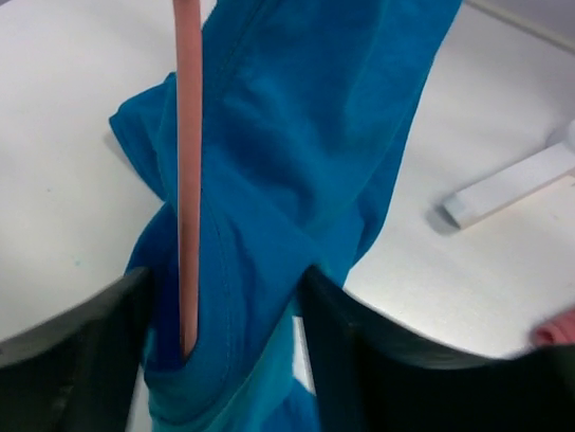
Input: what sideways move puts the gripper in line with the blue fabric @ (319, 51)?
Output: Around 33 millimeters to the right.
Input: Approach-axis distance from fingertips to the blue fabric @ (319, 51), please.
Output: About 53 millimeters.
